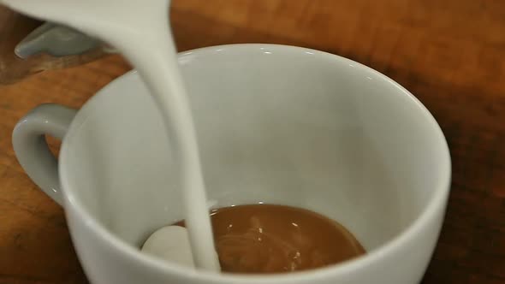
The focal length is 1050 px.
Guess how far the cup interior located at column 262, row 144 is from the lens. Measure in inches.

10.7 inches

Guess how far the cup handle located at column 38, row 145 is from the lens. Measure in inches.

9.5 inches

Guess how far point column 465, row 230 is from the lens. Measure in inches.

10.0 inches

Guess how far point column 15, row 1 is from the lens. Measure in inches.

8.3 inches

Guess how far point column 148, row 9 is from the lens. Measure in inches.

8.7 inches

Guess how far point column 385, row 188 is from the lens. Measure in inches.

9.9 inches

